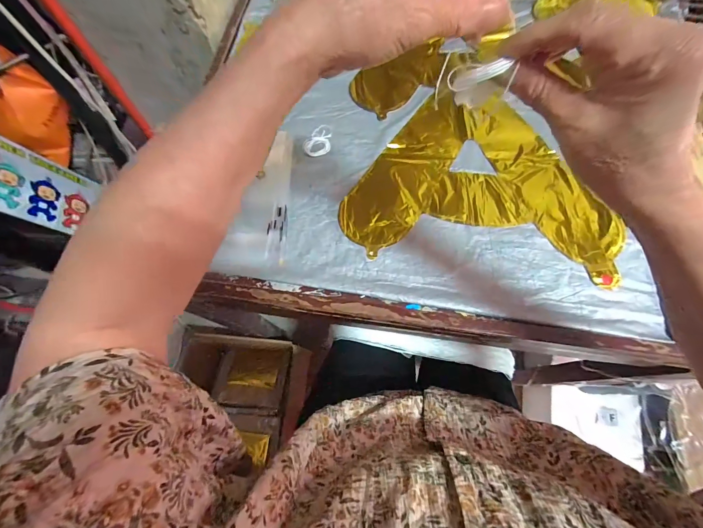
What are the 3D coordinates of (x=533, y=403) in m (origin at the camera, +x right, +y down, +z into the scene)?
(0.540, 0.414, 0.962)

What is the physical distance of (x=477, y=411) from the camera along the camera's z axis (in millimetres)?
413

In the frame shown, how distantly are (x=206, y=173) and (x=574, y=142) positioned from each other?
0.725 feet

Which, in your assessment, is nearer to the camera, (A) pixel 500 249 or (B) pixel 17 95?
(A) pixel 500 249

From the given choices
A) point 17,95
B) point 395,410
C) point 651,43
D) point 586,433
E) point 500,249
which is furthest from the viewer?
point 17,95

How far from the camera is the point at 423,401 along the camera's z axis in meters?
0.42

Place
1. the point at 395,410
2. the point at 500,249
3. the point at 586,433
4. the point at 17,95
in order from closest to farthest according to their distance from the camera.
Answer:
1. the point at 395,410
2. the point at 500,249
3. the point at 586,433
4. the point at 17,95

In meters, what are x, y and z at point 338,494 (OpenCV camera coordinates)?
(-0.009, 0.158, 0.222)

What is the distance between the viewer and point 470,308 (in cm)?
42.2

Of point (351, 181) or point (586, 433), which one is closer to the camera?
point (351, 181)

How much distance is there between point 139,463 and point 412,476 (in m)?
0.18

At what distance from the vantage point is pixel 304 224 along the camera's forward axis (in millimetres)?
480

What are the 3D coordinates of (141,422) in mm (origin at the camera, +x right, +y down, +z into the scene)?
(-111, 84, 171)

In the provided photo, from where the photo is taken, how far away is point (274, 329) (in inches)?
37.48

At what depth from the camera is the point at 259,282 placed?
17.69 inches

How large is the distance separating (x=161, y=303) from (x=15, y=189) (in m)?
0.96

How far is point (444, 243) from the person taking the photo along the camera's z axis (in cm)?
47.2

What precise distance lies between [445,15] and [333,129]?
37.4 cm

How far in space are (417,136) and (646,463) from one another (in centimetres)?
101.4

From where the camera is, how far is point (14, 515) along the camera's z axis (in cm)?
12.8

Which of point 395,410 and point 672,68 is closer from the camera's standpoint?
point 672,68

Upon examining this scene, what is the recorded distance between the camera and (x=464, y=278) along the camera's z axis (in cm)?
44.9

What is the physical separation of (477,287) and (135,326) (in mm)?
391
